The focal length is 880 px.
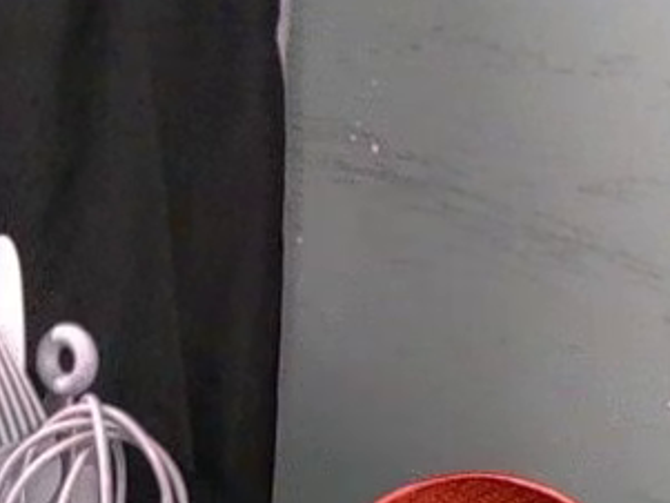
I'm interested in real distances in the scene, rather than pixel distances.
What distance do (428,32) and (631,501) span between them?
440 mm

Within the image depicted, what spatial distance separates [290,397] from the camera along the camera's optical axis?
0.98 metres

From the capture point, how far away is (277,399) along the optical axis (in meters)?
0.99

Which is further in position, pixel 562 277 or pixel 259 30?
pixel 259 30

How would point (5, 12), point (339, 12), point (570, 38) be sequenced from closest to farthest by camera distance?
1. point (570, 38)
2. point (5, 12)
3. point (339, 12)

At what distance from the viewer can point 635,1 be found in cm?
64.1

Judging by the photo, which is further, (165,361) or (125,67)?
(165,361)

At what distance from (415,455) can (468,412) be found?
0.09 m

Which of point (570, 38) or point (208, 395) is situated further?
point (208, 395)

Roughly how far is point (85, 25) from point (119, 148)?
0.378 feet

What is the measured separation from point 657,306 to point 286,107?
1.379 feet

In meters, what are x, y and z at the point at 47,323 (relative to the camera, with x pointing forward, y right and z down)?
(0.885, -0.280, 0.072)

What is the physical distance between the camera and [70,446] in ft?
0.67

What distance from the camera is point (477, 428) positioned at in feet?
2.66

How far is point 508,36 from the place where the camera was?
717 millimetres

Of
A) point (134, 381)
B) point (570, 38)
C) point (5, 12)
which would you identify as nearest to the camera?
point (570, 38)

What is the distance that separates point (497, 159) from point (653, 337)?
0.20 metres

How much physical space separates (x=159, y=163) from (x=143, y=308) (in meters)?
0.15

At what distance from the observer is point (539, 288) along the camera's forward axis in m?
0.74

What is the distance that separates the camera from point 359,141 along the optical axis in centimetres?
84.1

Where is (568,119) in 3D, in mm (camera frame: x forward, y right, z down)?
(693, 187, -106)

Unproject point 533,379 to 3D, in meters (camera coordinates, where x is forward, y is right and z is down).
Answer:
(0.760, 0.176, 0.113)

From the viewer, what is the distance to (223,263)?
911mm
